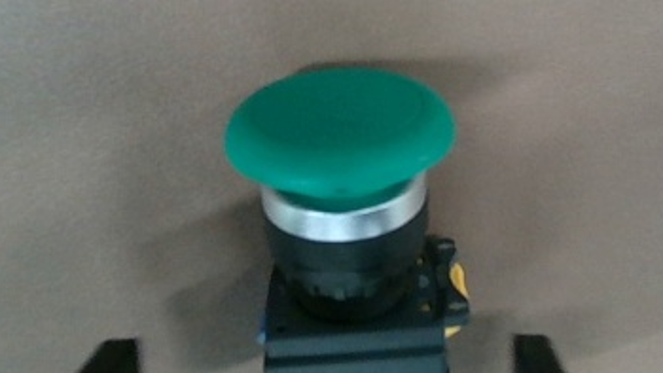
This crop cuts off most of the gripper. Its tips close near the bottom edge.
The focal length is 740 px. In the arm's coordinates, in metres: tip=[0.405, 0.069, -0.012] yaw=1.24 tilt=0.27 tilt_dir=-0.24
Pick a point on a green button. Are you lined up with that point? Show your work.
Green button: at (338, 141)
Going straight down, the gripper lands at: (329, 361)
Offset right in the image ≈ 0.005 m
Offset up in the image ≈ 0.066 m
Image right, in the arm's axes = (cos(yaw), sin(yaw)) = (cos(1.24), sin(1.24)) = (0.325, 0.946)
Image up, in the arm's axes = (-sin(yaw), cos(yaw)) = (-0.946, 0.325)
Move = offset right × image right + offset up × image up = 0.005 × (0.325, 0.946) + 0.066 × (-0.946, 0.325) = (-0.061, 0.026) m
Target = tip + move = (0.405, 0.069) + (-0.061, 0.026) = (0.344, 0.095) m
Distance to move = √((-0.061)² + 0.026²) = 0.066 m
Lined up (within 0.02 m)? 0.066 ≥ 0.02, so no
